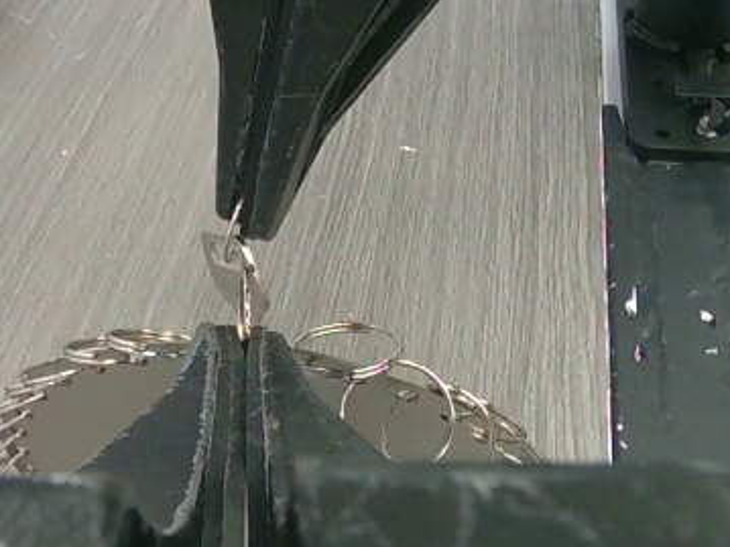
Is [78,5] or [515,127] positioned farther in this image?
[78,5]

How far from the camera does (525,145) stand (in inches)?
16.44

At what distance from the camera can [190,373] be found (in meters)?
0.116

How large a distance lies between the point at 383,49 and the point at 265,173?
41 millimetres

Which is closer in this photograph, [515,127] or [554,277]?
[554,277]

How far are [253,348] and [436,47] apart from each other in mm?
381

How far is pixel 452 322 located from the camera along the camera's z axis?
0.349 m

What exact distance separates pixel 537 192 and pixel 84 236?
226 mm

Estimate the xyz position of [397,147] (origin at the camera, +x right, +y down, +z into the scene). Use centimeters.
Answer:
(1.6, -6.6, 42.2)

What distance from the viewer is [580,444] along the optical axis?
31.1cm

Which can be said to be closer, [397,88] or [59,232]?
[59,232]

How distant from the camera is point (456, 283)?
362 mm

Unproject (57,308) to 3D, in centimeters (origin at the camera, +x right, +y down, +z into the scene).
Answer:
(-14.5, 1.7, 36.5)

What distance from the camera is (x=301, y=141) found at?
152 millimetres

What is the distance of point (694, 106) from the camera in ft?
1.362

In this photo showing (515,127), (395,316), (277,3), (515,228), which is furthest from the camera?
(515,127)

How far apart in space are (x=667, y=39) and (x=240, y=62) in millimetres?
355

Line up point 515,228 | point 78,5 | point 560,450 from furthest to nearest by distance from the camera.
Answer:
point 78,5, point 515,228, point 560,450

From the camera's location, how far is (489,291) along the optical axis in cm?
35.9

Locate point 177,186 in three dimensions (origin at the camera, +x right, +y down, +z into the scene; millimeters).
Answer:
(-99, -46, 414)

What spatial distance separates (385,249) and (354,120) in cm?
9.5

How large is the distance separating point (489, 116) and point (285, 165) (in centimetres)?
29.5

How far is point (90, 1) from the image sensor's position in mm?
541
